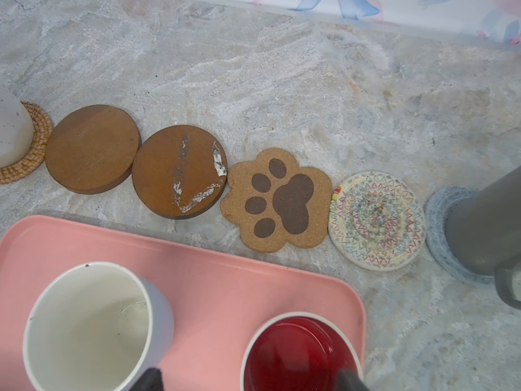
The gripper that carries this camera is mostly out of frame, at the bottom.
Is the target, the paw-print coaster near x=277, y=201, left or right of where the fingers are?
Right
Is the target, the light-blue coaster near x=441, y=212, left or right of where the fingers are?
Right
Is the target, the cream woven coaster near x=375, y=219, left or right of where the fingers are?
Right
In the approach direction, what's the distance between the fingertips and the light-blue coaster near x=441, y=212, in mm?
About 233 mm
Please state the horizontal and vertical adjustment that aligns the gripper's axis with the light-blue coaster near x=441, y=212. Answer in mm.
Right: 212 mm and down: 50 mm
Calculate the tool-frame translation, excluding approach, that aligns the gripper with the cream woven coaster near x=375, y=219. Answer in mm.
Right: 136 mm and down: 55 mm
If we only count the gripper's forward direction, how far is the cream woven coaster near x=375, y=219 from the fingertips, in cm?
About 22.7 cm
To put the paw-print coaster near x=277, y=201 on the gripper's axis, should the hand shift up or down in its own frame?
Down
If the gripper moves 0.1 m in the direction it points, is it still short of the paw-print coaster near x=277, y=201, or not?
Yes
